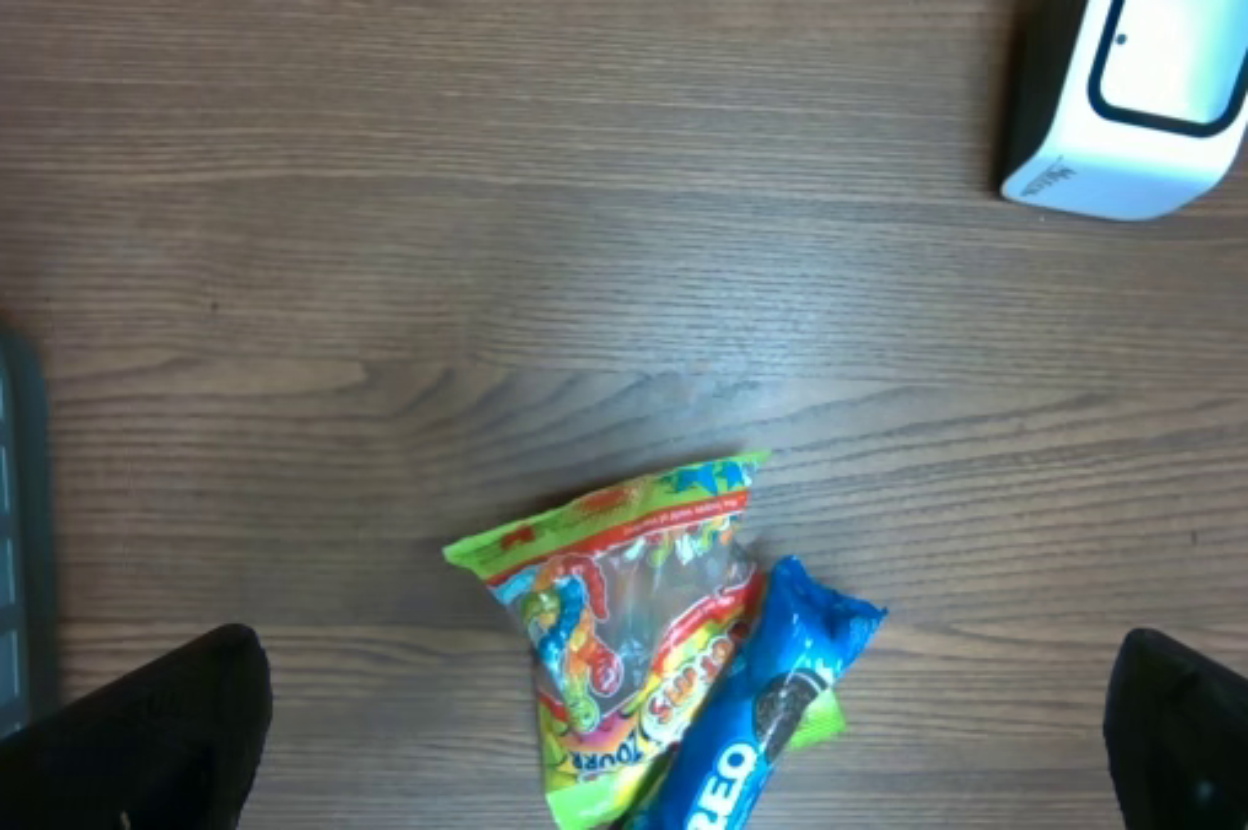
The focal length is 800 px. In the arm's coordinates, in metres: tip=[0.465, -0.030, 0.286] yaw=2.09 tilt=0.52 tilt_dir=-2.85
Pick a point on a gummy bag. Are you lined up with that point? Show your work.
Gummy bag: at (627, 583)
Where the gripper would land: (600, 496)
Error right in the picture ≈ 0.012 m
Error up in the picture ≈ -0.036 m
Picture right, in the arm's axes = (cos(yaw), sin(yaw)) = (cos(2.09), sin(2.09)) = (-0.496, 0.868)
Picture up, in the arm's axes = (-sin(yaw), cos(yaw)) = (-0.868, -0.496)
Move = error right × picture right + error up × picture up = 0.012 × (-0.496, 0.868) + (-0.036) × (-0.868, -0.496) = (0.025, 0.028) m
Target = tip + move = (0.465, -0.030) + (0.025, 0.028) = (0.490, -0.002) m
Length of the move = √(0.025² + 0.028²) = 0.038 m
Lined up (within 0.02 m)? 0.038 ≥ 0.02, so no
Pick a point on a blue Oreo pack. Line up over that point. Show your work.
Blue Oreo pack: at (802, 649)
Where the gripper would land: (600, 496)
Error right in the picture ≈ 0.086 m
Error up in the picture ≈ -0.064 m
Picture right, in the arm's axes = (cos(yaw), sin(yaw)) = (cos(2.09), sin(2.09)) = (-0.496, 0.868)
Picture up, in the arm's axes = (-sin(yaw), cos(yaw)) = (-0.868, -0.496)
Move = error right × picture right + error up × picture up = 0.086 × (-0.496, 0.868) + (-0.064) × (-0.868, -0.496) = (0.013, 0.106) m
Target = tip + move = (0.465, -0.030) + (0.013, 0.106) = (0.478, 0.076) m
Length of the move = √(0.013² + 0.106²) = 0.107 m
Lined up to begin with (within 0.02 m)? 0.107 ≥ 0.02, so no
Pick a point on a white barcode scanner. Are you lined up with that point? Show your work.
White barcode scanner: at (1155, 28)
Where the gripper would land: (600, 496)
Error right in the picture ≈ 0.233 m
Error up in the picture ≈ 0.203 m
Picture right, in the arm's axes = (cos(yaw), sin(yaw)) = (cos(2.09), sin(2.09)) = (-0.496, 0.868)
Picture up, in the arm's axes = (-sin(yaw), cos(yaw)) = (-0.868, -0.496)
Move = error right × picture right + error up × picture up = 0.233 × (-0.496, 0.868) + 0.203 × (-0.868, -0.496) = (-0.292, 0.102) m
Target = tip + move = (0.465, -0.030) + (-0.292, 0.102) = (0.173, 0.072) m
Length of the move = √((-0.292)² + 0.102²) = 0.309 m
Lined up (within 0.02 m)? 0.309 ≥ 0.02, so no
